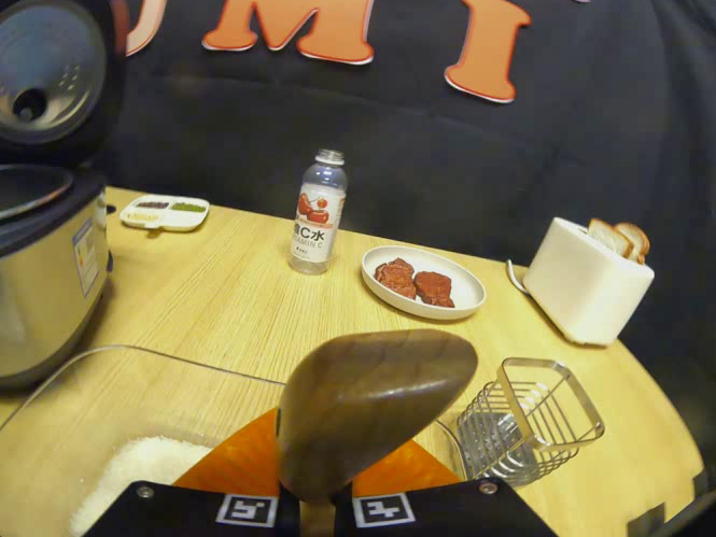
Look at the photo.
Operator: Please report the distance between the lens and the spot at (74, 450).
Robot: 6.0 inches from the camera.
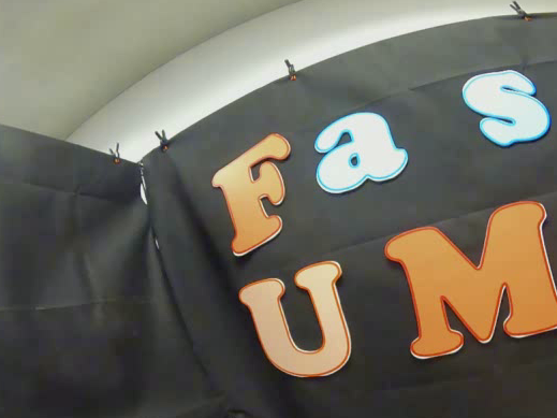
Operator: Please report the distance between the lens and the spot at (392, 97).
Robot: 34.1 inches from the camera.
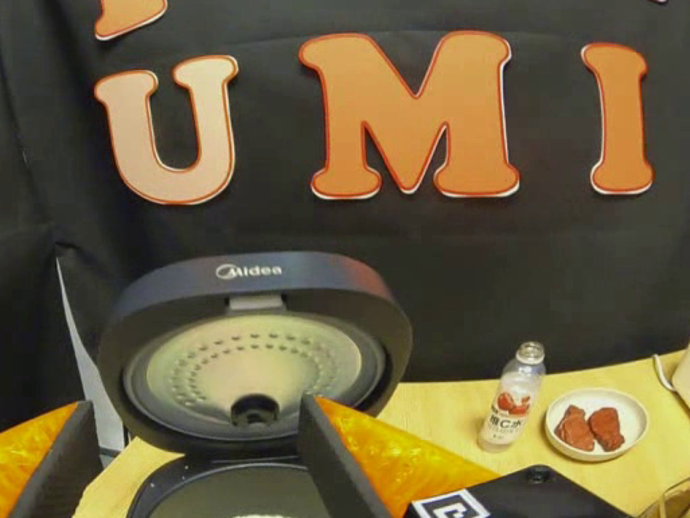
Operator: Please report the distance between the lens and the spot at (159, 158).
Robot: 31.0 inches from the camera.
